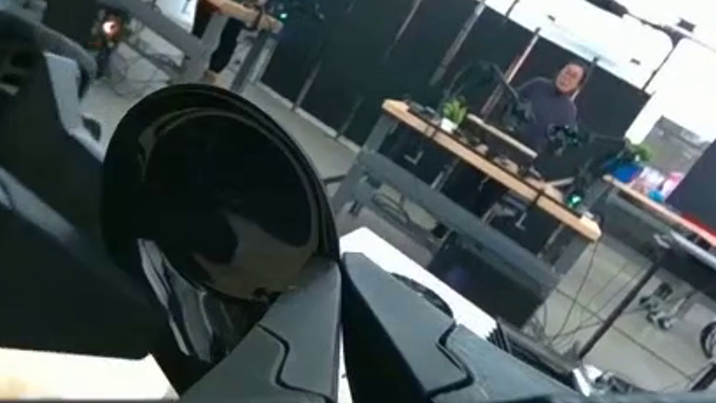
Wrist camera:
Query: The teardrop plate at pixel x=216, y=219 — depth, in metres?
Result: 0.12
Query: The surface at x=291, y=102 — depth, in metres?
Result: 4.85
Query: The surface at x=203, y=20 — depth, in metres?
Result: 3.38
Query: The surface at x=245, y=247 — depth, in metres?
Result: 0.12
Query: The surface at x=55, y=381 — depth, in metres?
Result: 0.37
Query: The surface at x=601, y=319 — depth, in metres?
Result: 3.68
